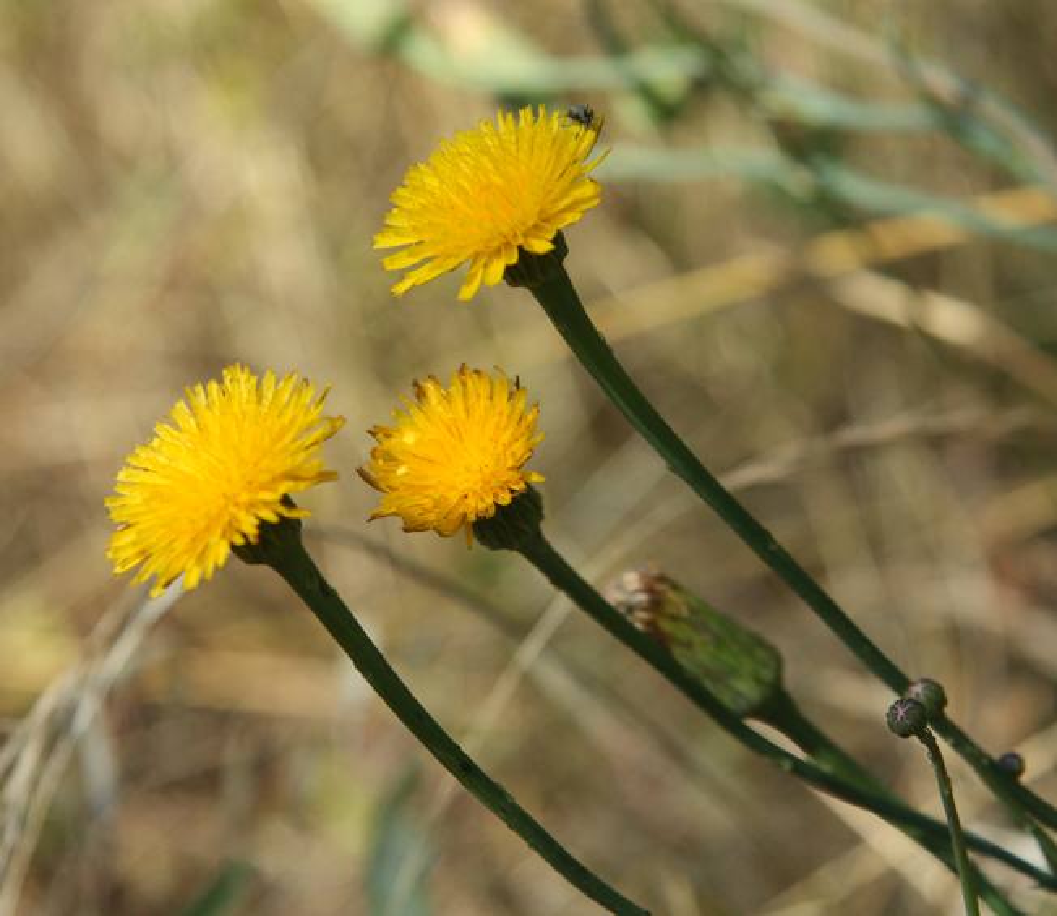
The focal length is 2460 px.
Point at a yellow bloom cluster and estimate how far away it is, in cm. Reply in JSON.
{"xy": [492, 198], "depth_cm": 24.2}
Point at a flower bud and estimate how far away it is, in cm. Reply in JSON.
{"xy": [702, 641], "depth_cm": 28.2}
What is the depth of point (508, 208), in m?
0.24
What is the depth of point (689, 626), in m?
0.28
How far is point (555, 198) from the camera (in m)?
0.24
